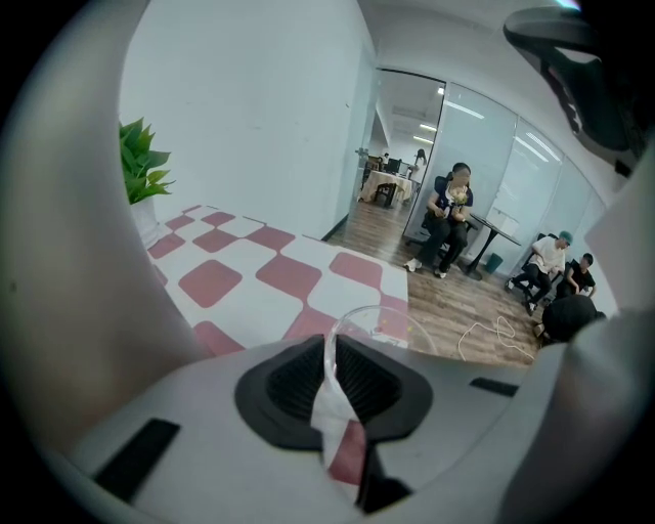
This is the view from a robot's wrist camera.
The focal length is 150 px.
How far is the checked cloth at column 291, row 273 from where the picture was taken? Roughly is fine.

About 21 centimeters

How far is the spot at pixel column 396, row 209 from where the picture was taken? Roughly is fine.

About 334 centimeters

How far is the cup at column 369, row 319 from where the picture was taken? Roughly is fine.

About 13 centimeters

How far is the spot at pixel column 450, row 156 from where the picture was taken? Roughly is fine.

About 141 centimeters

